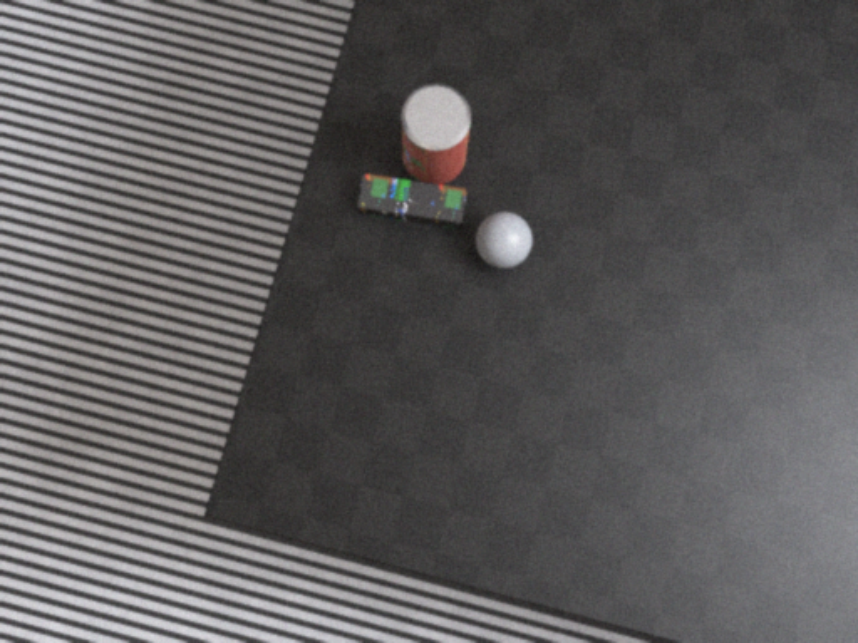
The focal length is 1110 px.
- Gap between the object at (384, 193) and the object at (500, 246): 1.8 cm
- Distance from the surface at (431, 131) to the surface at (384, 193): 10.9 cm
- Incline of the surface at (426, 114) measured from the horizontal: 0°
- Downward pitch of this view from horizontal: 80°
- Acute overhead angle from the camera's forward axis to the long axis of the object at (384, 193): 85°
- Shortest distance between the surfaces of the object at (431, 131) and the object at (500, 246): 5.9 cm
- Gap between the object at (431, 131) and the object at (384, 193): 0.6 cm
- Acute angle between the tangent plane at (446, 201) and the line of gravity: 90°
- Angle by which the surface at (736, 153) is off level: 0°
